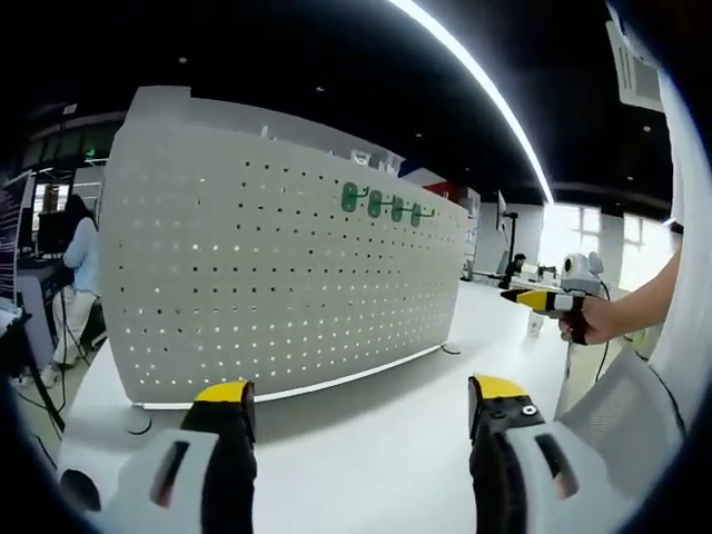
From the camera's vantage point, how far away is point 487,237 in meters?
4.968

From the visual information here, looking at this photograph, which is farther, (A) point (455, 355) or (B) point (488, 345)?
(B) point (488, 345)

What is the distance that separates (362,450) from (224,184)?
37.0 centimetres

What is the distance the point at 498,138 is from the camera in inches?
106.35

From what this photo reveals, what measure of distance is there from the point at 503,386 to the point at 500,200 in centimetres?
225.1

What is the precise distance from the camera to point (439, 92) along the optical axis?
203.6 cm

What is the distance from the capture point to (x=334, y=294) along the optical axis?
13.93 inches

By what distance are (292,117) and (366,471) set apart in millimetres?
3303

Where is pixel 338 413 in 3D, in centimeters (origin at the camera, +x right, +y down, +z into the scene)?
(-3.2, 21.5, 31.3)

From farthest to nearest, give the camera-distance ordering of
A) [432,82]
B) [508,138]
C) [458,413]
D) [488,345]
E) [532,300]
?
[508,138], [432,82], [488,345], [458,413], [532,300]

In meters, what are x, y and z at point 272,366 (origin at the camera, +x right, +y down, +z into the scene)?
(-0.128, 0.138, 0.308)

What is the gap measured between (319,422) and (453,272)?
1.485ft

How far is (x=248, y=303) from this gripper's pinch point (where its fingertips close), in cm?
20.6

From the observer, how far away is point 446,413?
32.2cm

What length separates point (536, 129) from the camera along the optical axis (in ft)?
6.901

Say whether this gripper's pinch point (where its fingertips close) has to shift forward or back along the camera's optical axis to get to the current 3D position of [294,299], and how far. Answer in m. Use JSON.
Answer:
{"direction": "forward", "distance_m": 0.190}

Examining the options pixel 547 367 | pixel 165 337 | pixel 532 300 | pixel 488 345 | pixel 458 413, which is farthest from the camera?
pixel 488 345

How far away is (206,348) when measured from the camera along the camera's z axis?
24.6 centimetres

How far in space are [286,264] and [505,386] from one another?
27.7cm

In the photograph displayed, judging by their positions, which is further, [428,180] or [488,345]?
[428,180]

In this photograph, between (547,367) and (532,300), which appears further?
(547,367)

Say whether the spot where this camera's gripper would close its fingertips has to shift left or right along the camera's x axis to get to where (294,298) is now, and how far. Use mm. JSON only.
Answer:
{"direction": "left", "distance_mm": 88}

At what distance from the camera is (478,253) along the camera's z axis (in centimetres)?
508.6

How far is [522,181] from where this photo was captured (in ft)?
12.764

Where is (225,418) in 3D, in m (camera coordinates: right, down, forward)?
(-0.049, 0.053, 0.063)

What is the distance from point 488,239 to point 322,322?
18.399ft

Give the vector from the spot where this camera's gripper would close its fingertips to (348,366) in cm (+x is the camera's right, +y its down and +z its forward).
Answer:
(-1.7, 12.0, 27.7)
